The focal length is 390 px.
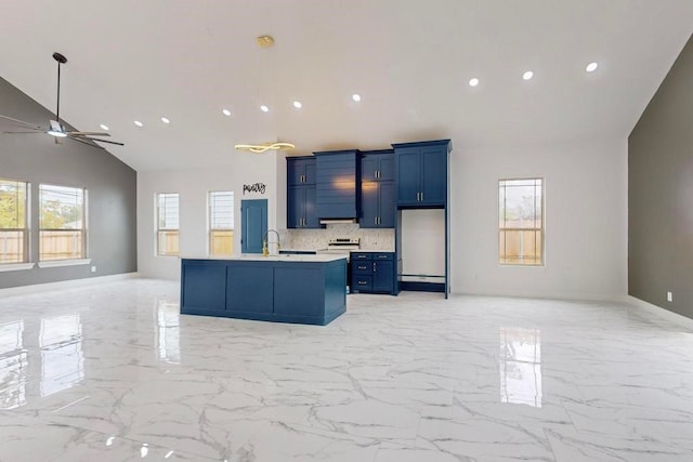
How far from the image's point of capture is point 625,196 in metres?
6.58

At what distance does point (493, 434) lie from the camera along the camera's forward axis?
230cm

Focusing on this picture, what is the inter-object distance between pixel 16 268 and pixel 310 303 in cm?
617

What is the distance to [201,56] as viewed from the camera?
229 inches

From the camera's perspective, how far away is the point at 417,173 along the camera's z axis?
700 cm

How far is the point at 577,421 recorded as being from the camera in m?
2.46

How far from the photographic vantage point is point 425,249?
302 inches

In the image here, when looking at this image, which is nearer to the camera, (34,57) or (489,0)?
(489,0)

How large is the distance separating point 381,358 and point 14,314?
219 inches

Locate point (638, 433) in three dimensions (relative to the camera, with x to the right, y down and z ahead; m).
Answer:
(1.73, 1.20, 2.31)

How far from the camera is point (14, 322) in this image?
17.0 feet

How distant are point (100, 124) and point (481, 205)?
7.97 m

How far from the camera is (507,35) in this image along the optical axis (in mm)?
4840

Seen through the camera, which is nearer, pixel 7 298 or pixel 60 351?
pixel 60 351

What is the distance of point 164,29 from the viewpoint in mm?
5379

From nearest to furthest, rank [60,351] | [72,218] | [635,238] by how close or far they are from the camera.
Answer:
[60,351] → [635,238] → [72,218]

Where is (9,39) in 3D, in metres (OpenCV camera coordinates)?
(-5.22, -2.96, 6.03)

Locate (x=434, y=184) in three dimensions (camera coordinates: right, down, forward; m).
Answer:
(1.56, -0.82, 6.88)

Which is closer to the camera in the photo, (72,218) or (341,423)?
(341,423)

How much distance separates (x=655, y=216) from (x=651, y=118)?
1448mm

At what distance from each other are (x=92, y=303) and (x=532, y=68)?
7.73 metres

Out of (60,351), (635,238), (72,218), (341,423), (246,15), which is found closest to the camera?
(341,423)

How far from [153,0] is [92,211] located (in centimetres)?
570
